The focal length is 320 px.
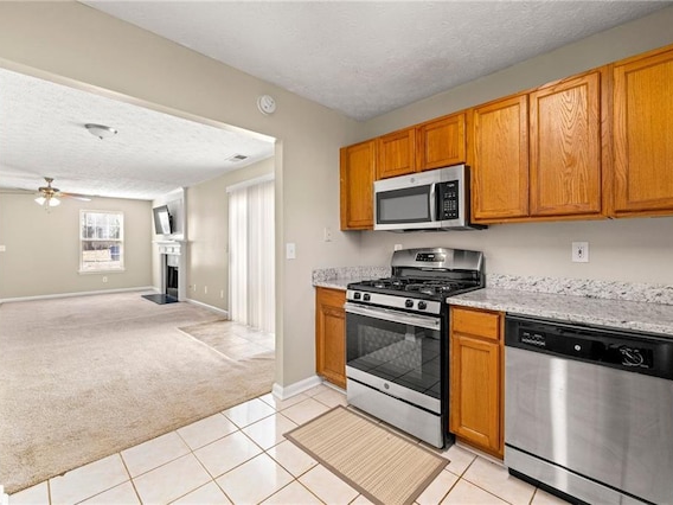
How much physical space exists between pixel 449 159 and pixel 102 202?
29.5 feet

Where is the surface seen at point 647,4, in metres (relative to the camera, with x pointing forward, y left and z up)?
(1.73, -1.69, 1.35)

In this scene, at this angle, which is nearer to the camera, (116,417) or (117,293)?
(116,417)

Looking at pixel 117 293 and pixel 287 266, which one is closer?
pixel 287 266

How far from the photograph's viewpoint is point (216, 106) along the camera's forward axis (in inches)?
89.3

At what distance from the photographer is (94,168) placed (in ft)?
17.5

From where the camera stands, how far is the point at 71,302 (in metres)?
7.04

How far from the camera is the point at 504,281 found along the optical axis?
2.37m

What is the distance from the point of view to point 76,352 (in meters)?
3.86

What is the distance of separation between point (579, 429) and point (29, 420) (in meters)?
3.53

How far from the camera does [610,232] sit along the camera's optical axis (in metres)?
1.96

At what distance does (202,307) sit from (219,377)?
147 inches

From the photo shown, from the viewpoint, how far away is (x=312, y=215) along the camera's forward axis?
2.91 metres

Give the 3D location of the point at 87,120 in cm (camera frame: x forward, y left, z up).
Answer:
(333, 258, 137)

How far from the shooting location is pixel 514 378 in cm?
172

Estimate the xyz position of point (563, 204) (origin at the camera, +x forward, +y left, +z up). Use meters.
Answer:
(1.88, -1.33, 0.28)

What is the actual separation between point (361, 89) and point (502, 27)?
1.09 meters

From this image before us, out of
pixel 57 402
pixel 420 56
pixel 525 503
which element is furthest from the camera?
pixel 57 402

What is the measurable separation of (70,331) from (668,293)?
6625 millimetres

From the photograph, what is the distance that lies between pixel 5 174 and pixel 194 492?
6.99 meters

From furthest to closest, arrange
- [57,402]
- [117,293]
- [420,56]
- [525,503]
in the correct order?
[117,293] > [57,402] > [420,56] > [525,503]

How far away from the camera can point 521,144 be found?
79.2 inches

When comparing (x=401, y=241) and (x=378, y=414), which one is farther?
(x=401, y=241)
